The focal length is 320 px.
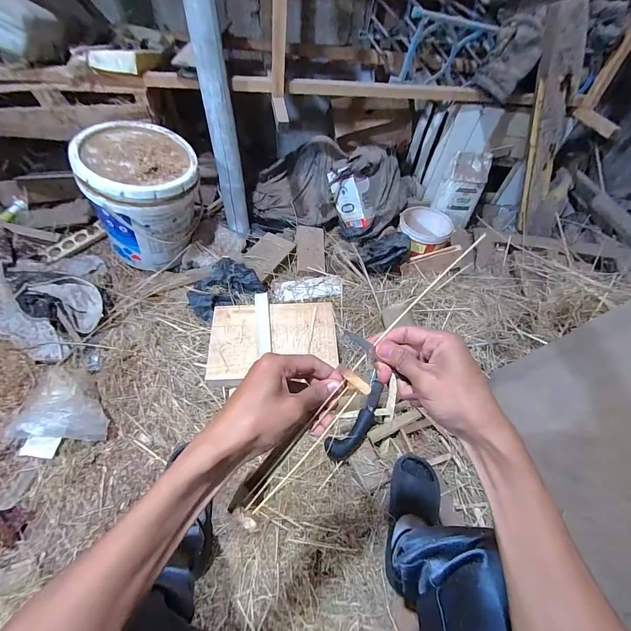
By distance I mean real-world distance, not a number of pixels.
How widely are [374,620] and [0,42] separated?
150.3 centimetres

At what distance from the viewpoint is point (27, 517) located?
25.61 inches

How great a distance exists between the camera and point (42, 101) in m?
0.858

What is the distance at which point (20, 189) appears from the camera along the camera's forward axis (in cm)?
105.4

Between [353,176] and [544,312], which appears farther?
[353,176]

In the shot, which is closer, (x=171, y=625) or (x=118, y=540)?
(x=118, y=540)

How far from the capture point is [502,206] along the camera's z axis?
139.5 cm

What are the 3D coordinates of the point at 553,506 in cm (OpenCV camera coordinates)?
(18.1, 14.5, 24.6)

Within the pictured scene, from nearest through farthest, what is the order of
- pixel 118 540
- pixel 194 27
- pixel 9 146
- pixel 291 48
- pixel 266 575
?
pixel 118 540
pixel 266 575
pixel 194 27
pixel 9 146
pixel 291 48

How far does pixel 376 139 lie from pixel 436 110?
0.780ft

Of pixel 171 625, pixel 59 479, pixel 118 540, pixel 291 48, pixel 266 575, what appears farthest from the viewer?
pixel 291 48

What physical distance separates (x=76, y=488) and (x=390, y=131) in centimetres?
149.1

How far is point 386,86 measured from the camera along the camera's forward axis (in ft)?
3.300

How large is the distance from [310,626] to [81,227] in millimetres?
1241

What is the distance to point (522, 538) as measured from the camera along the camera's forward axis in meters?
0.244

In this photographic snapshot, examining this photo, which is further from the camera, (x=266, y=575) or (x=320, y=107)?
(x=320, y=107)

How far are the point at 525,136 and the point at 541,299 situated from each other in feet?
1.909

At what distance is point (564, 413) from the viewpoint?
66.9 centimetres

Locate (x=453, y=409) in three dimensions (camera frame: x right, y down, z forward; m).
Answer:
(0.113, 0.077, 0.265)

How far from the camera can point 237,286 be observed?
1.016 meters

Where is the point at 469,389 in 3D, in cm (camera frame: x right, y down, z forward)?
(12.6, 6.1, 26.6)

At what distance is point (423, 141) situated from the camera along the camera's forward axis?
4.175ft

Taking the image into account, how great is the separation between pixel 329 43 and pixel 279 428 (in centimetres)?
150.3
